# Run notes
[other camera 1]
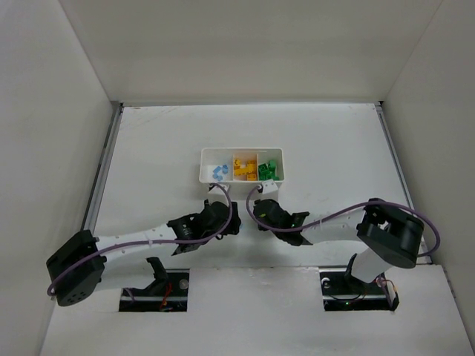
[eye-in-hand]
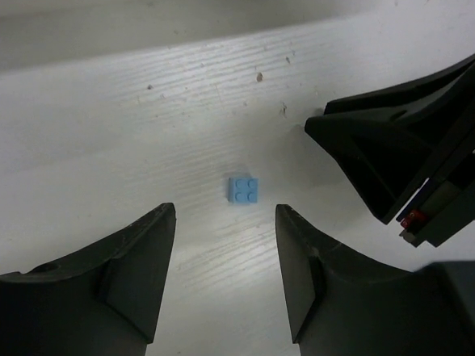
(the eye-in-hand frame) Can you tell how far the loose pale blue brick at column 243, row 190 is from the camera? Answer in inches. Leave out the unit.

7.8

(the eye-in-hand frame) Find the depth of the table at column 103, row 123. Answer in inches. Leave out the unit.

7.1

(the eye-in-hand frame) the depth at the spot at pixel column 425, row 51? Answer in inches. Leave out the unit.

9.7

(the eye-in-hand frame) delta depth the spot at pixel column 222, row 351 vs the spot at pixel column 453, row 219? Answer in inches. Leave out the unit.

3.0

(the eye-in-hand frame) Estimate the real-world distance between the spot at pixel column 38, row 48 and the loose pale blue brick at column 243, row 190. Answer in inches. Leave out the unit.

5.4

